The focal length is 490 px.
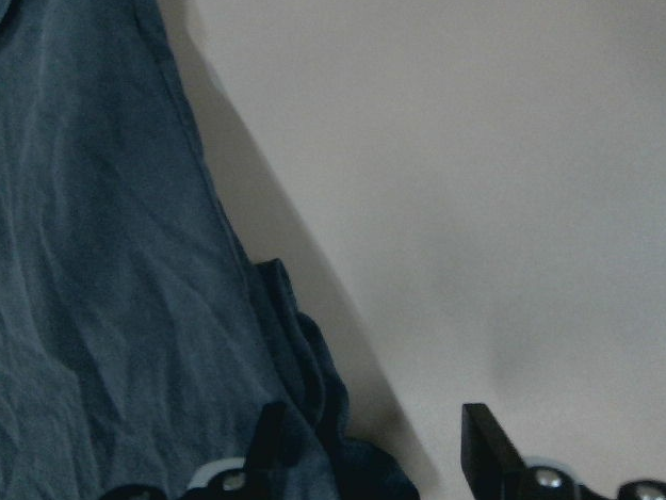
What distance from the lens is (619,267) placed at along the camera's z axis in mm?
167

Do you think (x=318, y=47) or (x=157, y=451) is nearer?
(x=157, y=451)

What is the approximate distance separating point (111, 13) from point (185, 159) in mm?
76

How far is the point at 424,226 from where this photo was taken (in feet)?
0.600

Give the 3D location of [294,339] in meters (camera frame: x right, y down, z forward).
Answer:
(-0.014, 0.032, 0.179)

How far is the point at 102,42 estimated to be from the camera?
0.210 m

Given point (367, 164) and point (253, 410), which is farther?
point (367, 164)

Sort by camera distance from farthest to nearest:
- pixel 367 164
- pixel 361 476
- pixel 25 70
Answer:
pixel 25 70
pixel 367 164
pixel 361 476

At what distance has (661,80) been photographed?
0.175 m

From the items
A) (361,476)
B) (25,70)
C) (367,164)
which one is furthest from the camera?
(25,70)

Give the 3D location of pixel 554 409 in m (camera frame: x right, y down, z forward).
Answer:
(0.074, 0.053, 0.164)

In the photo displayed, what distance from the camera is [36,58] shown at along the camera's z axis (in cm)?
21.5

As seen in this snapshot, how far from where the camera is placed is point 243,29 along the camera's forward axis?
8.67 inches

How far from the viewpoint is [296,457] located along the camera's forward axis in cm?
16.5

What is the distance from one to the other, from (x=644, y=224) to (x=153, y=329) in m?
0.179

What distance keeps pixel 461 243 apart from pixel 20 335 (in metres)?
0.175

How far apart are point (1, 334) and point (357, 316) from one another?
5.71 inches

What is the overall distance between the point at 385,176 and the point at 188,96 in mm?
98

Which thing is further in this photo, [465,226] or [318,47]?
[318,47]

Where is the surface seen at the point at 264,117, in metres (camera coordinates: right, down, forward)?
(-0.029, -0.056, 0.209)

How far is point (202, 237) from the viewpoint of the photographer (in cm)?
19.0

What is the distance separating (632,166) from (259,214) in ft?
0.454

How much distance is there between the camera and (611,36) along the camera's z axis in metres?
0.182
